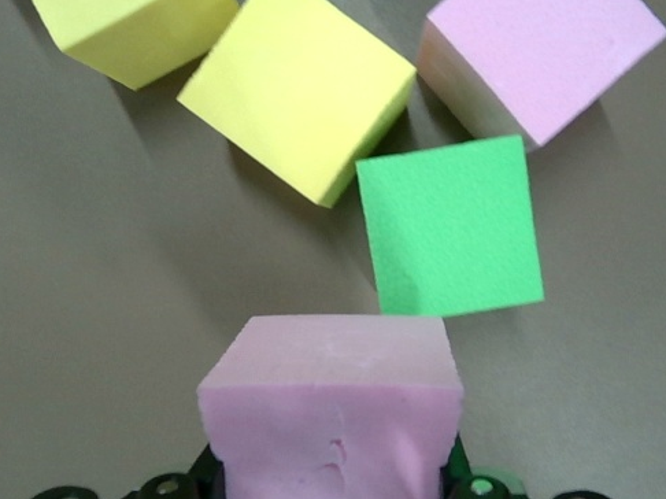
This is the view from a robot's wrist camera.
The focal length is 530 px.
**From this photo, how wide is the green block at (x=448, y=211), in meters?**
0.06 meters

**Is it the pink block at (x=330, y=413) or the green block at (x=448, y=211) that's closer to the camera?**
the pink block

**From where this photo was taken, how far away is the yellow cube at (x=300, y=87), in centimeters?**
19 centimeters

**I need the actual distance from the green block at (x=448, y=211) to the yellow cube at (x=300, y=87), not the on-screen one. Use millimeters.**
68 millimeters

